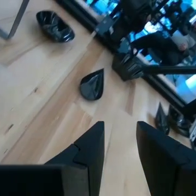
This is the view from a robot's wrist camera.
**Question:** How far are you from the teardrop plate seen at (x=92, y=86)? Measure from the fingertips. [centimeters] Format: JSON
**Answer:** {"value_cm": 23.8}

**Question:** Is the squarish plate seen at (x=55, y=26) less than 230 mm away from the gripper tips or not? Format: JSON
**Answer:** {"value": false}

